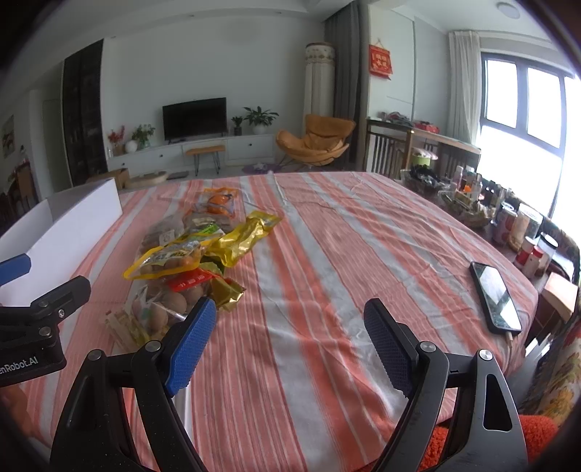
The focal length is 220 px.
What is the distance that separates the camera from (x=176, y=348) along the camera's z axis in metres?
0.07

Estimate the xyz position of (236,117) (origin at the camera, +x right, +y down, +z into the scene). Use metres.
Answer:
(-0.679, -1.722, 2.694)

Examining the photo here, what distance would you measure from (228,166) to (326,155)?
1444 millimetres

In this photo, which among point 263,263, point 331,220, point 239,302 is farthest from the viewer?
point 331,220

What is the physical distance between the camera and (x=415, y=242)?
1.235 feet

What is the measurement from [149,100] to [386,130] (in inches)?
122.52

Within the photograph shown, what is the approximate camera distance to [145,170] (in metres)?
2.55

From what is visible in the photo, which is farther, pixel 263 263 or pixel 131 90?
pixel 131 90

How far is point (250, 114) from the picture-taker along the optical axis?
269.9 cm

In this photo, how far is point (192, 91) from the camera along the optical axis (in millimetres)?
2389

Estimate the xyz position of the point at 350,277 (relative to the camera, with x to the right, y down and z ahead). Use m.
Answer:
(0.087, 0.046, 0.296)

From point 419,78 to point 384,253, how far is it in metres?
2.80

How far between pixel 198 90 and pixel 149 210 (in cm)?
291.5

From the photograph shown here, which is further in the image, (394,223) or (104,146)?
(104,146)

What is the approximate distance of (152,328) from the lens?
0.17 meters

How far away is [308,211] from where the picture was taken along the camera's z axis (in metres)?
0.47

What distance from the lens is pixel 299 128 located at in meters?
2.90

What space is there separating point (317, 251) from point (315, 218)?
0.11 metres

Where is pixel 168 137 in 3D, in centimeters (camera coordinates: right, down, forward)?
(-164.2, -148.4, 260.0)

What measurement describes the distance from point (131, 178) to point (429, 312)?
340.9 cm

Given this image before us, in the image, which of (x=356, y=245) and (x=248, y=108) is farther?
(x=248, y=108)

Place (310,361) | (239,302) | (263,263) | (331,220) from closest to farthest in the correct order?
(310,361) → (239,302) → (263,263) → (331,220)

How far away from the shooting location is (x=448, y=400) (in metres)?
0.14
